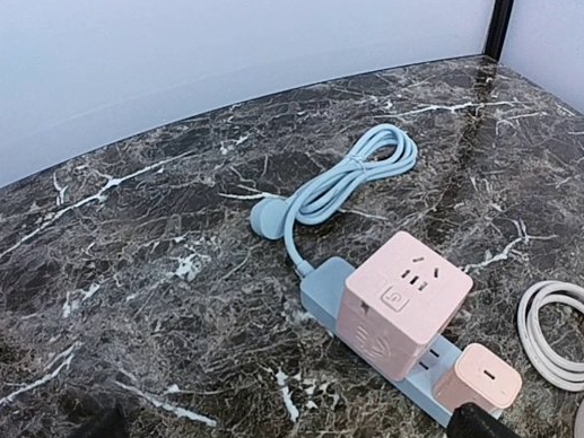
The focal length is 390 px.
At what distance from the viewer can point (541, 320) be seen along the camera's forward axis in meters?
0.284

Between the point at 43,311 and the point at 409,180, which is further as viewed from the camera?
the point at 409,180

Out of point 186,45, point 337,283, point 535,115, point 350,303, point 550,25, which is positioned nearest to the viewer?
point 350,303

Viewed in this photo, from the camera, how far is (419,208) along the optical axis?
381 mm

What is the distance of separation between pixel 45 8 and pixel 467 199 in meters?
0.525

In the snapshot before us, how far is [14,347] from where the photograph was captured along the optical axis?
26.6cm

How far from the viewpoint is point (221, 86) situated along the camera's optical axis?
20.91 inches

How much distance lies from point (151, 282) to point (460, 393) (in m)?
0.256

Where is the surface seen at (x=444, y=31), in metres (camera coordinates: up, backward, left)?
(0.369, -0.661, -0.299)

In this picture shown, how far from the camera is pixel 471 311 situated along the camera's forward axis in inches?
11.65

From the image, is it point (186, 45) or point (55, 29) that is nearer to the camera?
point (55, 29)

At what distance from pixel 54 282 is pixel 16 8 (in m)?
0.316

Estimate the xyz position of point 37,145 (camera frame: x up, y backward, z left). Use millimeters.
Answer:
(101, -438, 340)

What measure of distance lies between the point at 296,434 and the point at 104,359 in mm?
158

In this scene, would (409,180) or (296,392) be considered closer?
(296,392)

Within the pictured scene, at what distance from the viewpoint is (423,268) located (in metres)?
0.221

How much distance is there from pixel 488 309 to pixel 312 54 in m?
0.450

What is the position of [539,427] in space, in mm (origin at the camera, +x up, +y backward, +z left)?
(-154, -220, -186)

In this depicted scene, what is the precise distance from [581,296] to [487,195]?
0.155 meters

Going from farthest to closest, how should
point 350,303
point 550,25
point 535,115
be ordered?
point 550,25
point 535,115
point 350,303

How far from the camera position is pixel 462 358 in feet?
0.645

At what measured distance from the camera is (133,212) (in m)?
0.378

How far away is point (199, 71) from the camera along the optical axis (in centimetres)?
49.9
